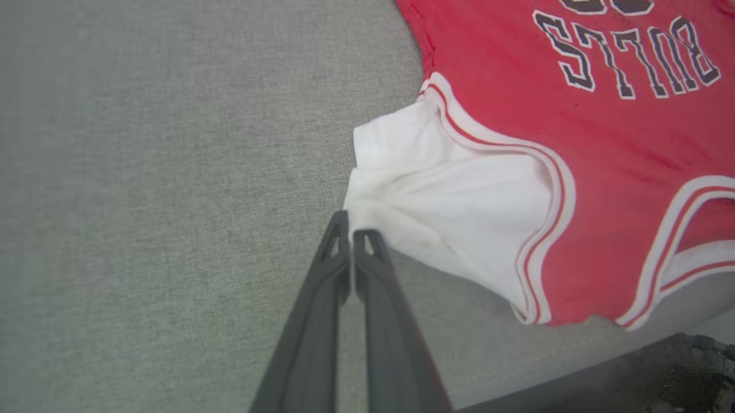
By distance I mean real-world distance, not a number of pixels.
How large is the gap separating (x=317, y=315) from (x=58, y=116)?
0.206 meters

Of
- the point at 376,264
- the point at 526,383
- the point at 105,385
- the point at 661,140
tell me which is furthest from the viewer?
the point at 661,140

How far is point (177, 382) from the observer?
12.7cm

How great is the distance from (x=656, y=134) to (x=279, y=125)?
24.6cm

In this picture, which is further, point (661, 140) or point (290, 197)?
point (661, 140)

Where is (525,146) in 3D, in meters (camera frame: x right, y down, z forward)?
(0.090, -0.029, 0.157)

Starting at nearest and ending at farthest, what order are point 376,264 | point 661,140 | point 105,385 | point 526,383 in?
point 376,264 < point 105,385 < point 526,383 < point 661,140

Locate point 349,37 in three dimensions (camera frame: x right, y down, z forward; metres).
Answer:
(-0.010, -0.107, 0.184)

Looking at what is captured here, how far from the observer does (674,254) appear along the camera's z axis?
6.04 inches

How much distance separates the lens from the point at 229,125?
0.158 meters

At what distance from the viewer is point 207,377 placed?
0.423ft

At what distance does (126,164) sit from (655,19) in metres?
0.404

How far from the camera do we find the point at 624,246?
15.2 centimetres

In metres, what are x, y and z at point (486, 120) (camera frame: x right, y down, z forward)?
(0.072, -0.046, 0.167)

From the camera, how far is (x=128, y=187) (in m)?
0.144

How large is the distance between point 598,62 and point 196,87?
27.2 cm

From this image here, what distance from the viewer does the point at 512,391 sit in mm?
143

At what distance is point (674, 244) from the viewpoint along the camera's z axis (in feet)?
0.504

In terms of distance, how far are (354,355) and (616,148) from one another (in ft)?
0.666

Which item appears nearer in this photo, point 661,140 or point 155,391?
point 155,391

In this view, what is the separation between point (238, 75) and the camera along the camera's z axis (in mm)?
169

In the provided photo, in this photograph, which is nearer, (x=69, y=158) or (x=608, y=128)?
(x=69, y=158)

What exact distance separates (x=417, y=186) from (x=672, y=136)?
190mm
